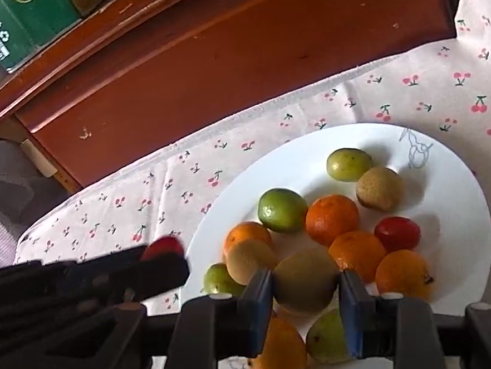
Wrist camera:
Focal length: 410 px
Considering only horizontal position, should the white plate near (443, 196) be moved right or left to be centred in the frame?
Left

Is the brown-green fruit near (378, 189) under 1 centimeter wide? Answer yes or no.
No

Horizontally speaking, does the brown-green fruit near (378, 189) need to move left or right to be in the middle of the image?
Left

